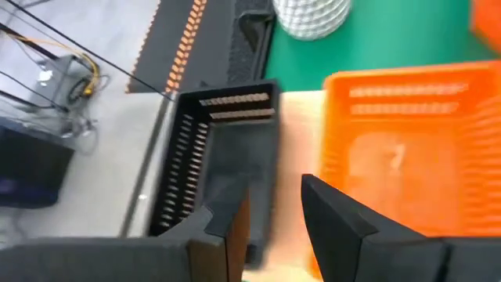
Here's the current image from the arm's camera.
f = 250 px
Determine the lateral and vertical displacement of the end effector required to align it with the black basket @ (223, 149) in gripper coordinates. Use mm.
Left: 44 millimeters / down: 50 millimeters.
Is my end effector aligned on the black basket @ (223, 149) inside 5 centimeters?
No.
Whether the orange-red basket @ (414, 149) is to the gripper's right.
Yes.
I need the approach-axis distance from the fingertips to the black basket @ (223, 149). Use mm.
Around 172 millimeters.
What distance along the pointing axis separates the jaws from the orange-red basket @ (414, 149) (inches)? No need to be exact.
Around 4 inches.
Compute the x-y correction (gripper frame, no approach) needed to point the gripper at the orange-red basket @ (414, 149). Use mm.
Right: 127 millimeters / down: 23 millimeters.
